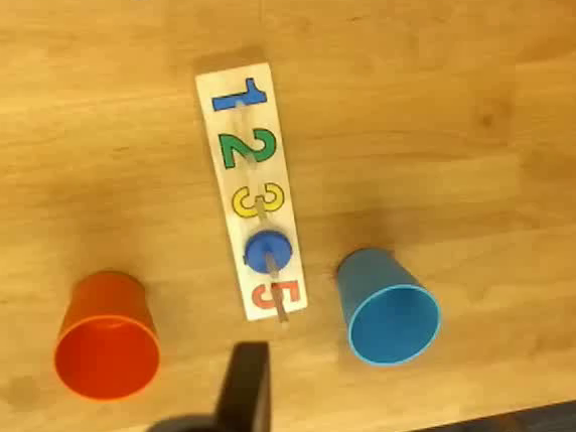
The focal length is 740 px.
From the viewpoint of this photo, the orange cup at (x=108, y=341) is 60 cm away.
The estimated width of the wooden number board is 5 cm.
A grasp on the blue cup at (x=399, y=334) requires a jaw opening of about 10 cm.
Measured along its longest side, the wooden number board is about 19 cm.
